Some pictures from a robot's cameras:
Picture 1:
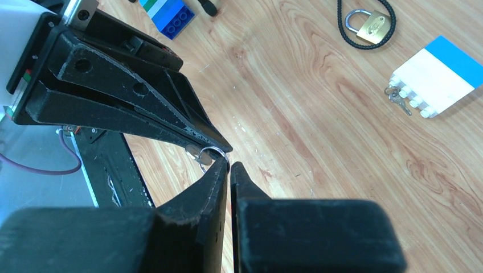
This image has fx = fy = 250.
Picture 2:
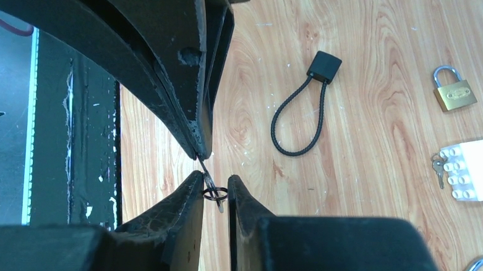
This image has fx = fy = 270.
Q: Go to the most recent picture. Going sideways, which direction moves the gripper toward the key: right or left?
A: right
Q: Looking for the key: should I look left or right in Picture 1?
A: right
